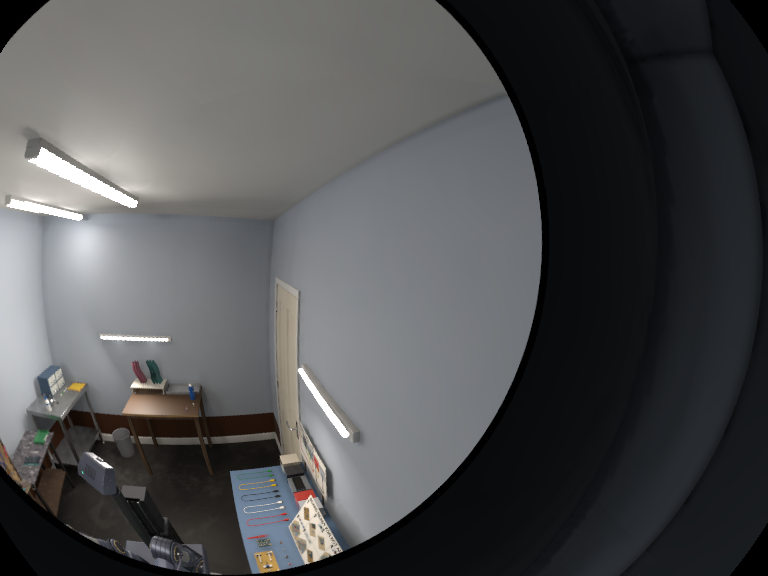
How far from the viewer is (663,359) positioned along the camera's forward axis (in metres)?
0.193

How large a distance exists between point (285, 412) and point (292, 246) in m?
1.438

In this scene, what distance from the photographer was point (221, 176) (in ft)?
3.327

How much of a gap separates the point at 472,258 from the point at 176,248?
9.019ft

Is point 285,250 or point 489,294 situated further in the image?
point 285,250

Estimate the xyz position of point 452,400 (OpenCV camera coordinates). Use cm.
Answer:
(13.9, 22.9, 50.7)

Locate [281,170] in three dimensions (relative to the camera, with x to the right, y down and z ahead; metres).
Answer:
(-0.418, -0.480, 0.982)

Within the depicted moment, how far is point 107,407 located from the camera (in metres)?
1.688

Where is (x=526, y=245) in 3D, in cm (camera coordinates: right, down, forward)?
(22.4, -6.7, 38.2)

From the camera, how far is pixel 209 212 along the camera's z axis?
2030 millimetres

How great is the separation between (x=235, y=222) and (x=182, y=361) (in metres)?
1.566

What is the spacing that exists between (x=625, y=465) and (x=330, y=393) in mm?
1076

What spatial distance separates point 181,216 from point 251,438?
2628mm

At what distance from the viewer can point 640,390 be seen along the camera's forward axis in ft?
0.704

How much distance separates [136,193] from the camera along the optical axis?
111.0 centimetres

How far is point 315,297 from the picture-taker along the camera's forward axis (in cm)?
126.9

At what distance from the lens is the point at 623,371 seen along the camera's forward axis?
0.066m

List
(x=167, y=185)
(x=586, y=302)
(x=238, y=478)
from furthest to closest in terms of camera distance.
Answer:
(x=238, y=478)
(x=167, y=185)
(x=586, y=302)

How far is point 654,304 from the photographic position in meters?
0.211

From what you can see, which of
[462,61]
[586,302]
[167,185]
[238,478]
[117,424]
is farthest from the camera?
[117,424]

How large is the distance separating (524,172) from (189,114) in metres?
0.760

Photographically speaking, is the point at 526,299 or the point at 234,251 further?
the point at 234,251

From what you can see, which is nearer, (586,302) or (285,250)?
(586,302)
